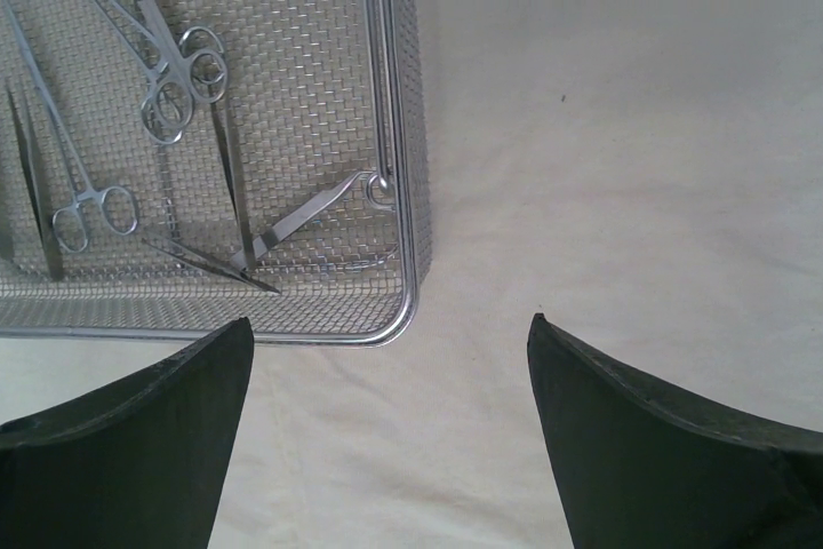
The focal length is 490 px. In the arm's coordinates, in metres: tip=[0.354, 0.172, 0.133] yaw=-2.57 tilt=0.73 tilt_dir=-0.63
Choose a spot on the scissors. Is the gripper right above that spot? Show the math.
Scissors: at (85, 191)
Where the gripper would land: (459, 260)
Error right in the picture ≈ -0.243 m
Error up in the picture ≈ 0.033 m
Picture right, in the arm's axes = (cos(yaw), sin(yaw)) = (cos(-2.57), sin(-2.57)) = (-0.841, -0.541)
Picture up, in the arm's axes = (-sin(yaw), cos(yaw)) = (0.541, -0.841)
Move = error right × picture right + error up × picture up = -0.243 × (-0.841, -0.541) + 0.033 × (0.541, -0.841) = (0.222, 0.104) m
Goal = tip + move = (0.354, 0.172) + (0.222, 0.104) = (0.576, 0.276) m
Length of the move = √(0.222² + 0.104²) = 0.245 m
Lined up (within 0.02 m)? 0.245 ≥ 0.02, so no
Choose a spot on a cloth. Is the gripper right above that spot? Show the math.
Cloth: at (650, 134)
Where the gripper would land: (459, 260)
Error right in the picture ≈ 0.086 m
Error up in the picture ≈ 0.064 m
Picture right, in the arm's axes = (cos(yaw), sin(yaw)) = (cos(-2.57), sin(-2.57)) = (-0.841, -0.541)
Picture up, in the arm's axes = (-sin(yaw), cos(yaw)) = (0.541, -0.841)
Move = error right × picture right + error up × picture up = 0.086 × (-0.841, -0.541) + 0.064 × (0.541, -0.841) = (-0.038, -0.100) m
Goal = tip + move = (0.354, 0.172) + (-0.038, -0.100) = (0.316, 0.072) m
Length of the move = √((-0.038)² + (-0.100)²) = 0.107 m
Lined up (within 0.02 m)? 0.107 ≥ 0.02, so no
